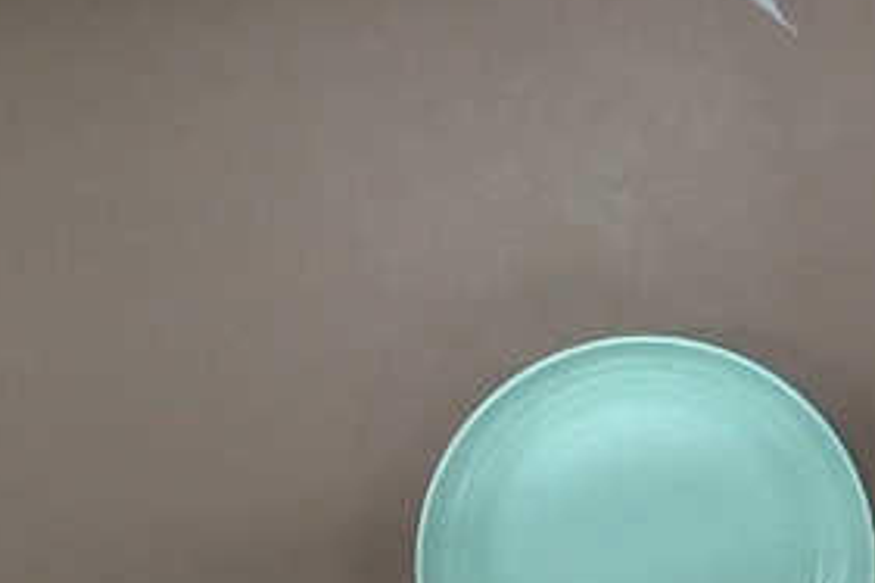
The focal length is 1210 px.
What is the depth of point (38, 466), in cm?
54.9
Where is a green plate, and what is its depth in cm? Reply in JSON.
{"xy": [643, 531], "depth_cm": 54.0}
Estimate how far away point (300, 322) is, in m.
0.547
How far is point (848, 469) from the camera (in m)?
0.520
